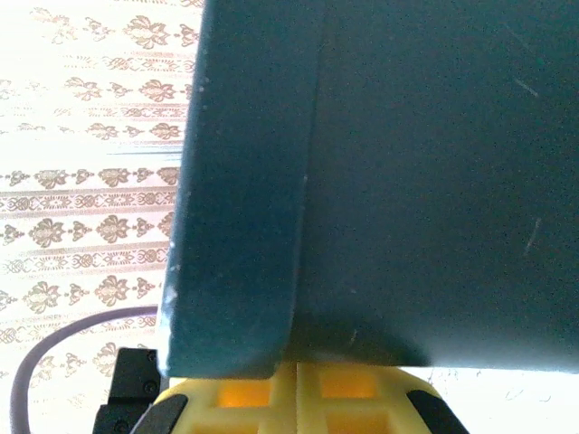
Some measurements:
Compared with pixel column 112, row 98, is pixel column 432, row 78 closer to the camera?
Yes
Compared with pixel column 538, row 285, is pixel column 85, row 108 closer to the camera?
No
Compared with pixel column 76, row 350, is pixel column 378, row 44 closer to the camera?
Yes
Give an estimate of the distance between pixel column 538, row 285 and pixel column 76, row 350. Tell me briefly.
Just about 86.1 cm.
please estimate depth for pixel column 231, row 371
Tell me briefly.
About 6.1 cm.
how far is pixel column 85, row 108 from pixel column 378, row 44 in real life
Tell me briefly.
Close to 79.7 cm.
